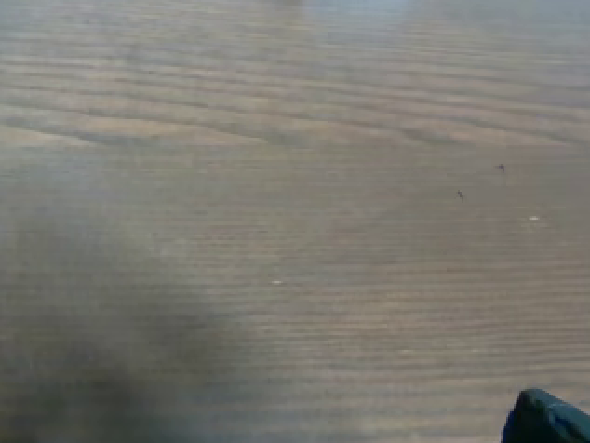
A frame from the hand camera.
Q: Distance between point column 386, row 363 and point column 503, row 291 please
(Unit: millimeters)
A: 73
Q: Tell me if point column 386, row 363 is nearer to the camera than 400 millimetres.
A: Yes.
Q: depth of point column 503, row 291
(Unit: millimeters)
A: 283
Q: What is the Euclidean distance between point column 408, row 216 and point column 79, row 365 (millimeters)?
A: 167
Q: i need the depth for point column 13, row 84
(Unit: millimeters)
A: 292
